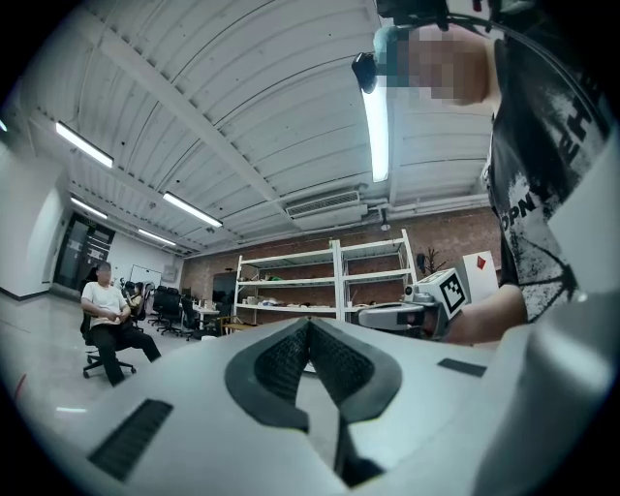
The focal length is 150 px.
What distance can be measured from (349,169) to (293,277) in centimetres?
226.1

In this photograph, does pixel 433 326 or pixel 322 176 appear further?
pixel 322 176

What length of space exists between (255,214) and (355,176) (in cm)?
216.0

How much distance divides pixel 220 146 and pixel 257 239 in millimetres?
2515

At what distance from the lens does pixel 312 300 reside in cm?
266.6

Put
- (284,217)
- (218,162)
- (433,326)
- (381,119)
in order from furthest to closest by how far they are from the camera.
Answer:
1. (284,217)
2. (218,162)
3. (381,119)
4. (433,326)

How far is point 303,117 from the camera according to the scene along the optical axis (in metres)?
1.294

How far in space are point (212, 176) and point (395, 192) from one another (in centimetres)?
298.3

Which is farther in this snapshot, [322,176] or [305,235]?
[305,235]

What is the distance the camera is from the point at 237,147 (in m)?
1.586

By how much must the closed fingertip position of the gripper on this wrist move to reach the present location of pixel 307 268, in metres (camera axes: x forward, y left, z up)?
(2.806, 0.008, -0.392)

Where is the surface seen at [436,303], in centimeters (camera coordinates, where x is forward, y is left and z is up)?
(16.9, -19.4, -8.6)

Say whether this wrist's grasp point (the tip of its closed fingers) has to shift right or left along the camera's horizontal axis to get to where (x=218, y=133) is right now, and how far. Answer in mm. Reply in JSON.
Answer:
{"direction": "left", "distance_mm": 1072}

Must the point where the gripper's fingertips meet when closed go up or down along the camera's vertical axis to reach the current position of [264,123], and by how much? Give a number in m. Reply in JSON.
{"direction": "up", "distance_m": 1.459}

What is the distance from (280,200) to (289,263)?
1308mm

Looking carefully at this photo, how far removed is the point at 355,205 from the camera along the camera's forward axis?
2359mm

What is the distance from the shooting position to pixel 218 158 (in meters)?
1.693

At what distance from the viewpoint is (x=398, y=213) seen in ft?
7.577

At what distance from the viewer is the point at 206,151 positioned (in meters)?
1.559

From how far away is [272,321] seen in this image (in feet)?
9.302

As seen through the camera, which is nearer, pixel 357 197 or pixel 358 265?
pixel 357 197

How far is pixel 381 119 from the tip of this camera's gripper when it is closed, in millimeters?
1576

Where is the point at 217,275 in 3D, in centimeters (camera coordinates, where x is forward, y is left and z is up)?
(335.0, 229.7, -73.7)

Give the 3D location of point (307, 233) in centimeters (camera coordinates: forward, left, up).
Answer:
(310.8, 0.0, 27.6)

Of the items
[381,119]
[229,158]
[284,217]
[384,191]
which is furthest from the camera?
[284,217]

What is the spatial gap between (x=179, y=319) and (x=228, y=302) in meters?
2.212

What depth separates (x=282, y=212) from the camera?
106.06 inches
